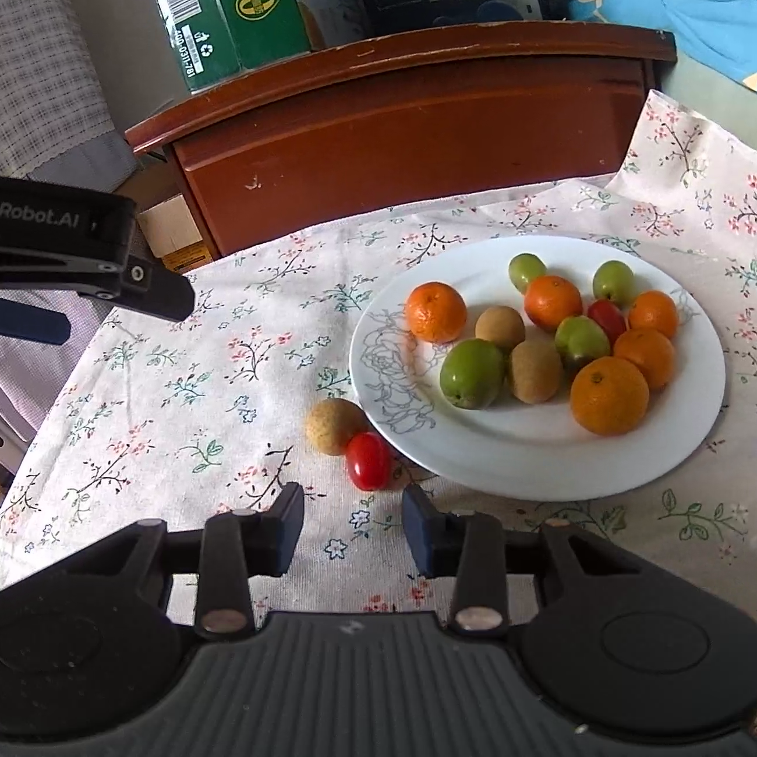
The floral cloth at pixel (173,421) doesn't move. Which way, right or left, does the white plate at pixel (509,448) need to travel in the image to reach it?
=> left
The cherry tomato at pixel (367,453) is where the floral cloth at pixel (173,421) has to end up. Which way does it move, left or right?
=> right
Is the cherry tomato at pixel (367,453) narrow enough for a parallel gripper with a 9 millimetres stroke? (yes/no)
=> no
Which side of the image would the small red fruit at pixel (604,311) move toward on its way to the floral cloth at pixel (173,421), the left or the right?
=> left
